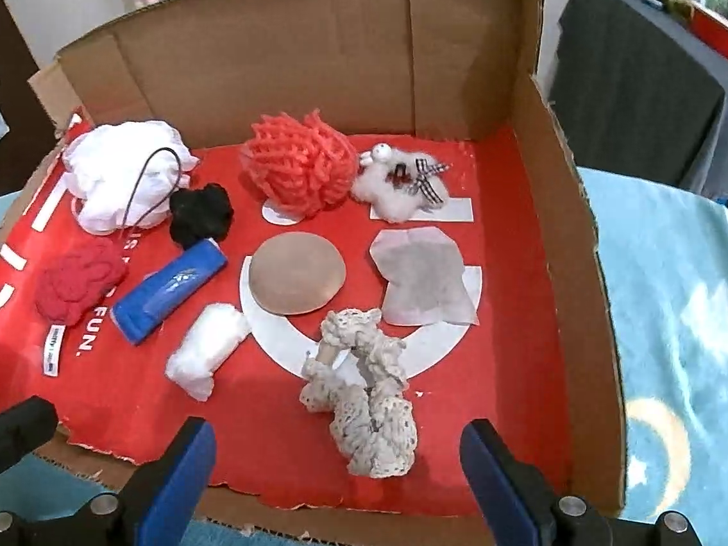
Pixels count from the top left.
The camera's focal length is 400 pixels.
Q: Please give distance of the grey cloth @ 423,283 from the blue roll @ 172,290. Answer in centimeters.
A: About 13.8 cm.
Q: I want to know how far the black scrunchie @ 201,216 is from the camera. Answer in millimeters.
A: It's roughly 225 mm from the lens.
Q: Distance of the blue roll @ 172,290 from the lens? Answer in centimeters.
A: 21.3 cm or so.
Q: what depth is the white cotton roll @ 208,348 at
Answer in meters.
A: The white cotton roll @ 208,348 sits about 0.186 m away.
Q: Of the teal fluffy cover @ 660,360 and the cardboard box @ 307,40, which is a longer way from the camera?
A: The cardboard box is more distant.
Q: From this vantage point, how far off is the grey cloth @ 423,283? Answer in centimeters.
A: Roughly 19.9 cm.
